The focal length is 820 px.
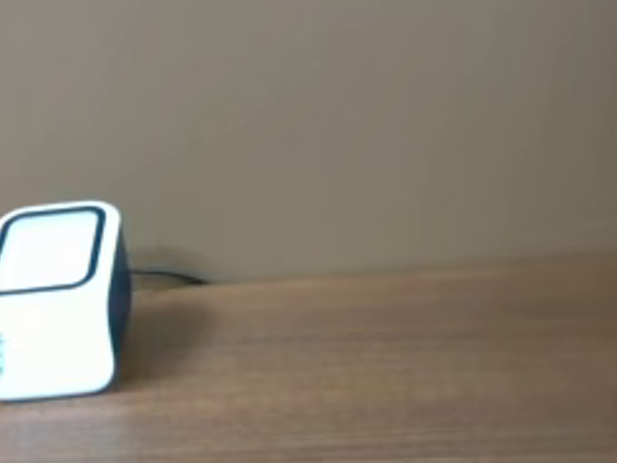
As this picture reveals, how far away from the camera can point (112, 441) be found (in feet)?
1.484

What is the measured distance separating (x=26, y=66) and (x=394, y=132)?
264 millimetres

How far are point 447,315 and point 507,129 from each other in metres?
0.145

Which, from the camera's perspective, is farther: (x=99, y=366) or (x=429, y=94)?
(x=429, y=94)

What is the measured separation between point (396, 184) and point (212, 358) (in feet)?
0.630

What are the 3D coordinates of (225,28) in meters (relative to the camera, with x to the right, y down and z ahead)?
(-0.057, -0.138, 0.573)

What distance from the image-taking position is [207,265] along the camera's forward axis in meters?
0.640

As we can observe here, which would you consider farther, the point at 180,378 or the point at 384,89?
the point at 384,89

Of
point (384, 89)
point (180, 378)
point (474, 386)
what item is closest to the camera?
point (474, 386)

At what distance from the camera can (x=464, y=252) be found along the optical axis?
0.632 metres

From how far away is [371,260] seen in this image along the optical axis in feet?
2.085

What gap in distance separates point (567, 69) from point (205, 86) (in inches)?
10.03

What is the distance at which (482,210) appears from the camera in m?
0.619

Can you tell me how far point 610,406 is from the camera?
1.440 ft

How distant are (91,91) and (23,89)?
4.8 cm

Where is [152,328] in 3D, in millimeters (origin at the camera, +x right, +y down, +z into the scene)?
(-112, 70, 583)

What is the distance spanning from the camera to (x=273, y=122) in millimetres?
597

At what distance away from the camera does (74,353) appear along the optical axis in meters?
0.490

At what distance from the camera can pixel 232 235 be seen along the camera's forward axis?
0.630m

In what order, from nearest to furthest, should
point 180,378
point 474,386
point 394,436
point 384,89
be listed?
1. point 394,436
2. point 474,386
3. point 180,378
4. point 384,89

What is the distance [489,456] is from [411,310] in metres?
0.174

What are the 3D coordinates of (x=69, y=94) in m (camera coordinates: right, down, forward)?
(-0.170, -0.097, 0.592)

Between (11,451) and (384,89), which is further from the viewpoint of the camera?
(384,89)
